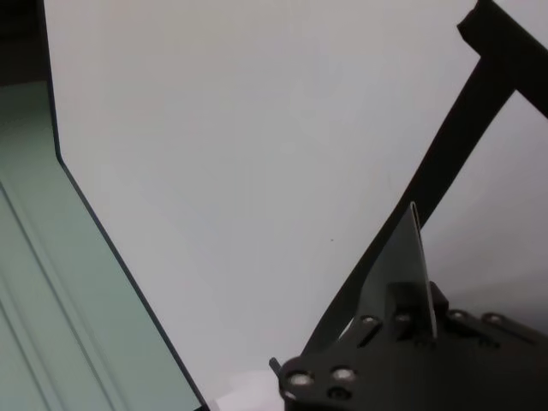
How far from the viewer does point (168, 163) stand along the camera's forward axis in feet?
1.383

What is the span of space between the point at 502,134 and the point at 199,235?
10.90 inches

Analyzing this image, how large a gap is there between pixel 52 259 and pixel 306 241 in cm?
125.9

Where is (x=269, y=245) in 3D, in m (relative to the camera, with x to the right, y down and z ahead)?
(-0.008, 0.021, 0.333)

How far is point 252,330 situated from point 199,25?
219mm

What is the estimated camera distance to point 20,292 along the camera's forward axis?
4.263ft

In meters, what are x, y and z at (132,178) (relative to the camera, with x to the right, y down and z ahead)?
(-0.144, -0.033, 0.502)

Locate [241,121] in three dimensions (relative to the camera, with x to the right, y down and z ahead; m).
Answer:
(-0.024, -0.056, 0.314)

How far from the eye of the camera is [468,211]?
0.680 ft

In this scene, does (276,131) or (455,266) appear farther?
(276,131)

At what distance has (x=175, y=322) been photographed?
53.1cm

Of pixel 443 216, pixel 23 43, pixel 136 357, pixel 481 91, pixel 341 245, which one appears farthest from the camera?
pixel 23 43

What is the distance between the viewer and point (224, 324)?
0.431m

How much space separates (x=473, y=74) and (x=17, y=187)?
159.8 cm

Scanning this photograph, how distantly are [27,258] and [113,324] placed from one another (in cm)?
31.0

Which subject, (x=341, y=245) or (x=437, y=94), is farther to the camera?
(x=341, y=245)

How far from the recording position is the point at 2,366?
116.3cm

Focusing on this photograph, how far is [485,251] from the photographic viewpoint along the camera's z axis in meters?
0.208

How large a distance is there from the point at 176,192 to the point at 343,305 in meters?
0.194

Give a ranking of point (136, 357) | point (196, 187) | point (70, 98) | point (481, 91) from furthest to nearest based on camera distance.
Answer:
point (136, 357) → point (70, 98) → point (196, 187) → point (481, 91)

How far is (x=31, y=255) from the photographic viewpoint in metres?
1.383

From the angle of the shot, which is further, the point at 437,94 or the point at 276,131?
the point at 276,131

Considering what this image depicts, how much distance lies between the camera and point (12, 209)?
4.853 ft
